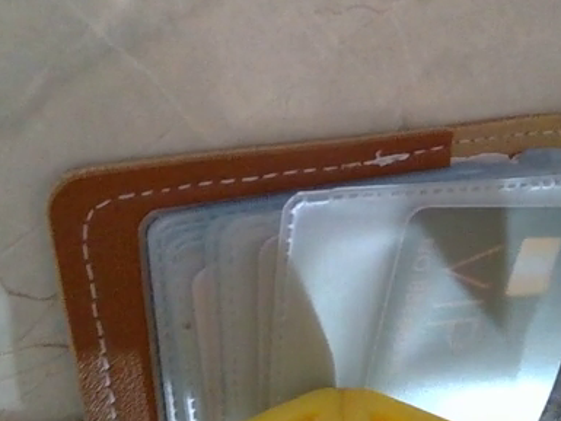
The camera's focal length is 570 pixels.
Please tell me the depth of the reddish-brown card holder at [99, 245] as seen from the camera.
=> Roughly 7.3 centimetres.
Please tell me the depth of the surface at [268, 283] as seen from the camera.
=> Roughly 8.1 centimetres.
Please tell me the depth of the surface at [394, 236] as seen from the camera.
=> Roughly 8.4 centimetres.
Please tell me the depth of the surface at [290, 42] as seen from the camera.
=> Roughly 7.5 centimetres.
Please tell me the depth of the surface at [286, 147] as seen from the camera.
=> Roughly 7.8 centimetres.
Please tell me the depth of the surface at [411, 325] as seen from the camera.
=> Roughly 9.1 centimetres.
